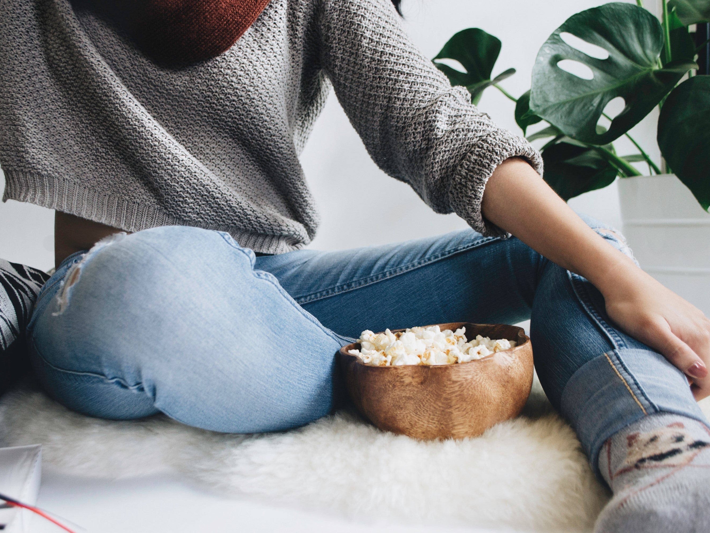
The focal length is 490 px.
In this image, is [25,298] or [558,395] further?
[25,298]

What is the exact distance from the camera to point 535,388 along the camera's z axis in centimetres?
64

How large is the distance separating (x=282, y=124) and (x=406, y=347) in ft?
1.42

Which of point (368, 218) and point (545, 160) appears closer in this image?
point (545, 160)

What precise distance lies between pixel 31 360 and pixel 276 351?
0.33 meters

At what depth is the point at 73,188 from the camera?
2.27 ft

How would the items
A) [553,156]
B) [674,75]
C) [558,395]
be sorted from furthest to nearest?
[553,156], [674,75], [558,395]

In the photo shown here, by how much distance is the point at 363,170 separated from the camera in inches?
57.2

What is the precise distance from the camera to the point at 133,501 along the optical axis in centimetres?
47

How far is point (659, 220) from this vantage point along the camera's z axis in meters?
1.07

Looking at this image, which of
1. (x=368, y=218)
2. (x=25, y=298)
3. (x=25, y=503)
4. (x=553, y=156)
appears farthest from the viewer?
(x=368, y=218)

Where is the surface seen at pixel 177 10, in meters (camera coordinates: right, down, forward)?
(-0.25, -0.35, 0.67)

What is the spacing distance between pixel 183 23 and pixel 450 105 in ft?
1.26

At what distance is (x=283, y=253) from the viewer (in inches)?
30.4

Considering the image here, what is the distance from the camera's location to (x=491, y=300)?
71cm

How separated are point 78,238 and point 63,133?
15cm

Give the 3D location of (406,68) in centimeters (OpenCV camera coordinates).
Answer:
(7, -27, 67)

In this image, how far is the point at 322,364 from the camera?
1.76 feet

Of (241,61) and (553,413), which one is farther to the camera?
(241,61)

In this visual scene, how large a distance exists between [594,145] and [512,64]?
594 millimetres

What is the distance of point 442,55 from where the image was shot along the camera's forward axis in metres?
1.19

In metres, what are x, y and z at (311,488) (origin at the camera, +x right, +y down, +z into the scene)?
(-0.04, 0.20, 0.45)

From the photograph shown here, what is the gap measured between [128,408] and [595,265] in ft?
1.75
